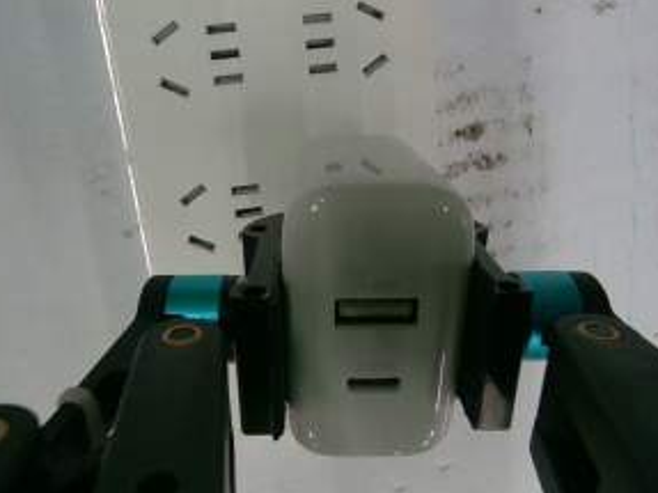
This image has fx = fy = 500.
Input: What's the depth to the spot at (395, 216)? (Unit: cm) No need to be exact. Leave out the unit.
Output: 8
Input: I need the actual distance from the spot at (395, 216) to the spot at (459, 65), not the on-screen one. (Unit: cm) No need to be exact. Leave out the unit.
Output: 11
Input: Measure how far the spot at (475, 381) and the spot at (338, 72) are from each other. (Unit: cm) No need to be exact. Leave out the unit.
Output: 9
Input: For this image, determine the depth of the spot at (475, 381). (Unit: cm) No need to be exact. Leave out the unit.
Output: 9
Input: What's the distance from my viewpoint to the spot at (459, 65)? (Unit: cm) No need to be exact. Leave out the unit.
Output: 17
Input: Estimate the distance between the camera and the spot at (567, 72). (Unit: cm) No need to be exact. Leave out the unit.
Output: 17
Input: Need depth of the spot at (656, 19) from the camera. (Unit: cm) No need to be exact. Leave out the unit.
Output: 17
